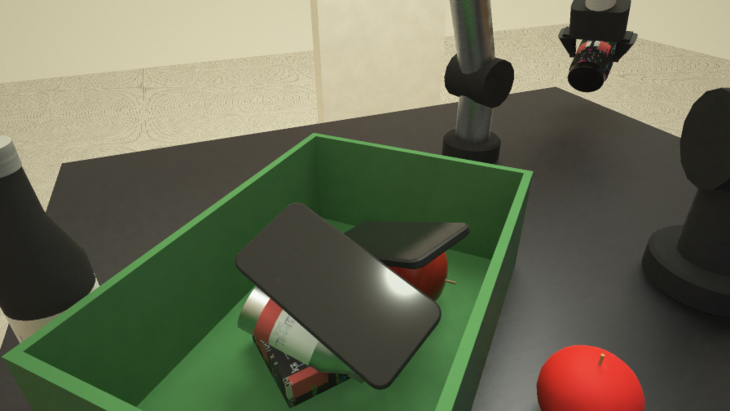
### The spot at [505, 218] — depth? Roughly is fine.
The spot at [505, 218] sits about 0.52 metres away.

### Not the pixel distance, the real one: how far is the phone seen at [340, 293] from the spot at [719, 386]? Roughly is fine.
It's about 0.34 metres.

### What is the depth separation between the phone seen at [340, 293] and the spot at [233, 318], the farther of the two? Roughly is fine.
0.11 metres farther.

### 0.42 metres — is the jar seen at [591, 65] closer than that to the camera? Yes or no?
no

